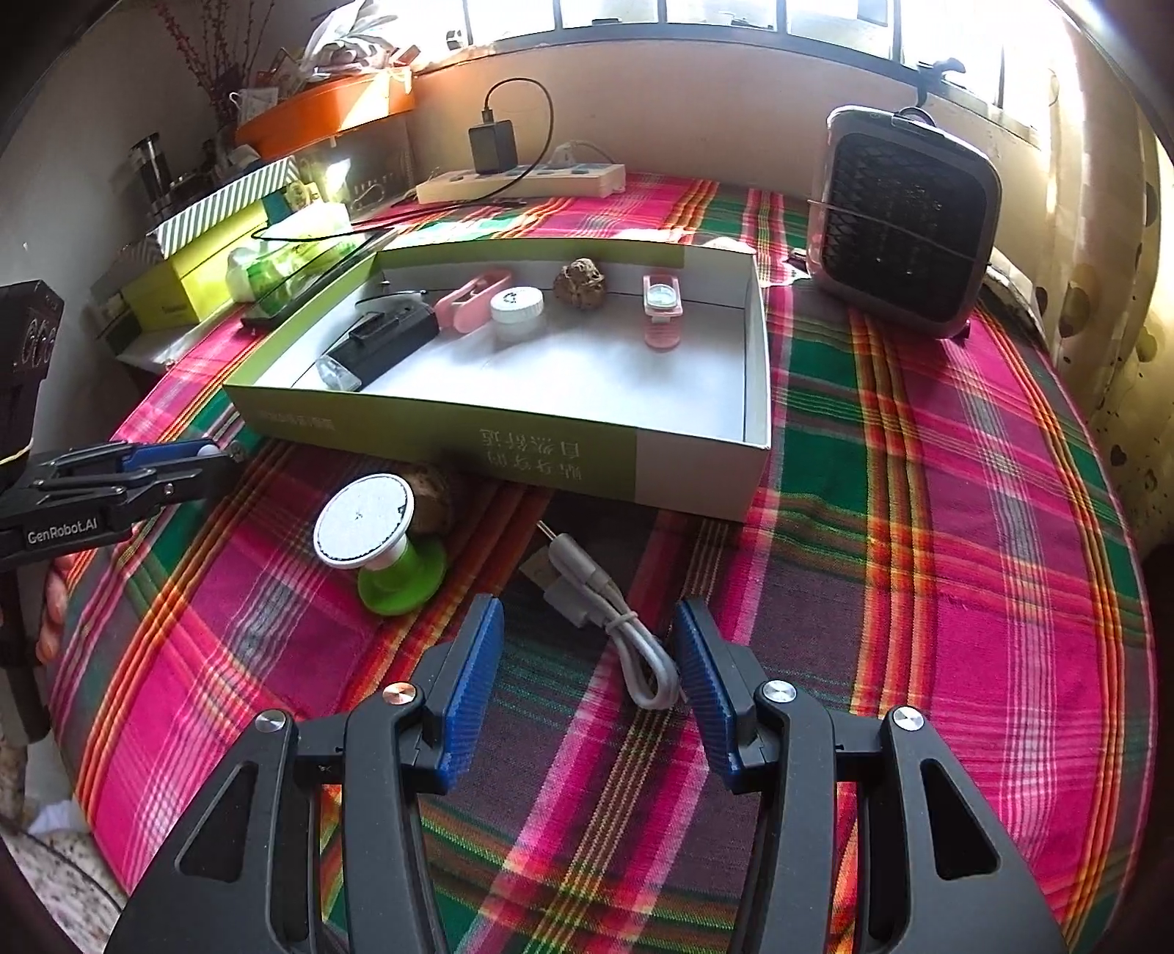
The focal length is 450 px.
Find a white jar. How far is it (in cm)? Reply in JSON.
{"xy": [515, 310], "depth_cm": 20.4}
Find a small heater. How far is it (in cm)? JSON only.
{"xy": [907, 203], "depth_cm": 16.1}
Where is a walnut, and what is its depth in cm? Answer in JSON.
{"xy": [580, 282], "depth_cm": 21.1}
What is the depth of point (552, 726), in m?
0.110
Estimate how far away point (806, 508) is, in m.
0.146
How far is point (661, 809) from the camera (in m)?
0.094
